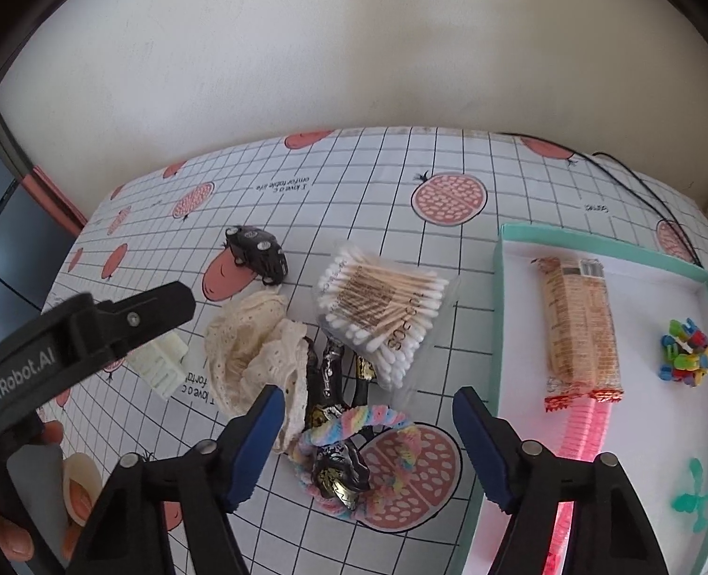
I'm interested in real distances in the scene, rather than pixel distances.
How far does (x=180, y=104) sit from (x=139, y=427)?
0.534 metres

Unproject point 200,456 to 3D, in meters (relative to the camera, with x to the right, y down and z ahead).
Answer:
(-0.045, 0.047, 0.064)

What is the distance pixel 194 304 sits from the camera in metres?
0.115

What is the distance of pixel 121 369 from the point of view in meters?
0.220

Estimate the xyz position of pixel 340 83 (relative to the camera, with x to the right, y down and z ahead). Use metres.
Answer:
(-0.022, -0.285, 0.331)

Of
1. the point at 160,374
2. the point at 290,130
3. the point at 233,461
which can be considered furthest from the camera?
the point at 290,130

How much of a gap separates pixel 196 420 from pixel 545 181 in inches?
14.15

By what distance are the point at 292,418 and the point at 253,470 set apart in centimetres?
5.0

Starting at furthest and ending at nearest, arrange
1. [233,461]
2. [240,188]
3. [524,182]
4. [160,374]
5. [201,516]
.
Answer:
[240,188] → [524,182] → [160,374] → [233,461] → [201,516]

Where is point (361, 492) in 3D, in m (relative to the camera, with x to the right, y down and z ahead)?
(0.002, 0.097, 0.113)

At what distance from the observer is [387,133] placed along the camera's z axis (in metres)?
0.296

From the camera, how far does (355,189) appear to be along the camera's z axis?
0.257m

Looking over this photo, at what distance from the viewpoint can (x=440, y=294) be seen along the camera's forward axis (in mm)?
161

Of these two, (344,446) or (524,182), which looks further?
(524,182)

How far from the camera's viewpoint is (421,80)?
0.296 metres

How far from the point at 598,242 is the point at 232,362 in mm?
250

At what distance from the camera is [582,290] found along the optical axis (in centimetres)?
13.2

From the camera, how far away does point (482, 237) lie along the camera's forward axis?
7.83 inches

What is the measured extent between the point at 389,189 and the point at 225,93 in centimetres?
36.8

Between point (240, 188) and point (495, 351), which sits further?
point (240, 188)

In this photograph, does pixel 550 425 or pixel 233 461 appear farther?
pixel 550 425

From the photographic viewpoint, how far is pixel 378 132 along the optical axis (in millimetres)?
300

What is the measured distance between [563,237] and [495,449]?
0.156 metres
